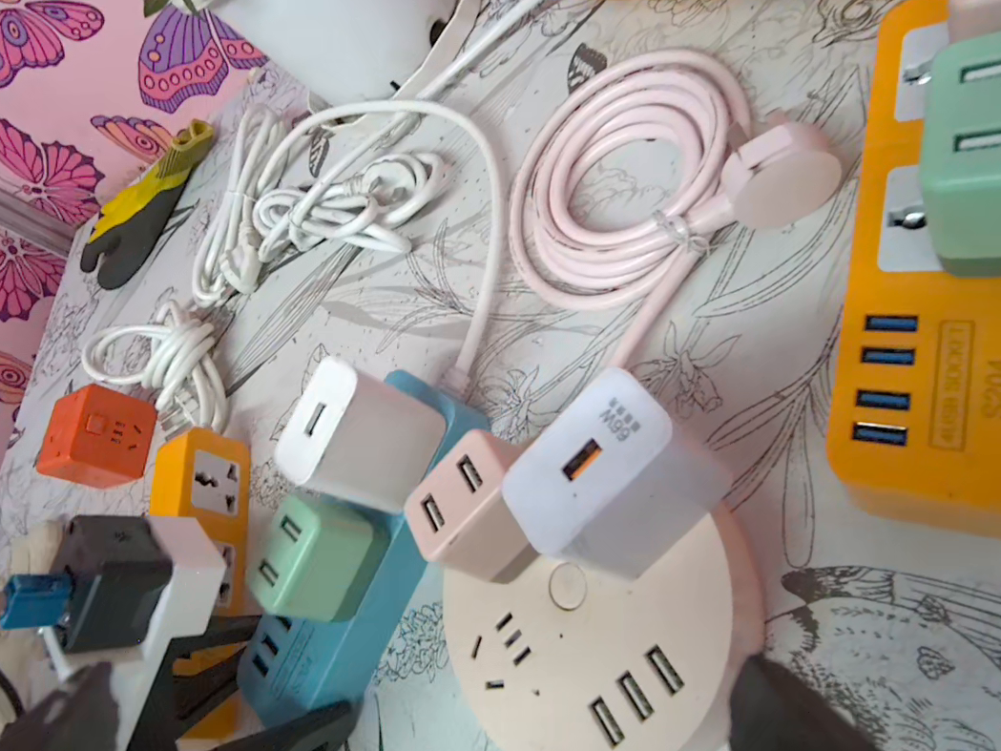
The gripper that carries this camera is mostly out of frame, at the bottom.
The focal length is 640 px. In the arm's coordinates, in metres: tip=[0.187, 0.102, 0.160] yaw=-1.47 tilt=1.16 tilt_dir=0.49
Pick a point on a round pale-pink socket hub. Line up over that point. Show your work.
Round pale-pink socket hub: pixel (594, 668)
Going straight down, the gripper lands at: (757, 736)
Error right in the picture ~ -0.036 m
Error up in the picture ~ 0.018 m
Picture right, in the arm's axes = (cos(yaw), sin(yaw)) = (cos(-1.47), sin(-1.47)) = (0.101, -0.995)
Picture up, in the arm's axes = (-sin(yaw), cos(yaw)) = (0.995, 0.101)
Move = error right * picture right + error up * picture up = -0.036 * (0.101, -0.995) + 0.018 * (0.995, 0.101) = (0.014, 0.038) m
New position = tip + move = (0.187, 0.102) + (0.014, 0.038) = (0.201, 0.140) m
Length of the move = sqrt(0.014**2 + 0.038**2) = 0.040 m
Lined up before the move (within 0.02 m)? 0.040 >= 0.02, so no
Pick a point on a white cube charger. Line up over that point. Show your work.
White cube charger: pixel (357, 430)
Going straight down, the gripper lands at: (757, 736)
Error right in the picture ~ -0.095 m
Error up in the picture ~ 0.092 m
Picture right, in the arm's axes = (cos(yaw), sin(yaw)) = (cos(-1.47), sin(-1.47)) = (0.101, -0.995)
Picture up, in the arm's axes = (-sin(yaw), cos(yaw)) = (0.995, 0.101)
Move = error right * picture right + error up * picture up = -0.095 * (0.101, -0.995) + 0.092 * (0.995, 0.101) = (0.082, 0.104) m
New position = tip + move = (0.187, 0.102) + (0.082, 0.104) = (0.269, 0.206) m
Length of the move = sqrt(0.082**2 + 0.104**2) = 0.132 m
Lined up before the move (within 0.02 m)? 0.132 >= 0.02, so no
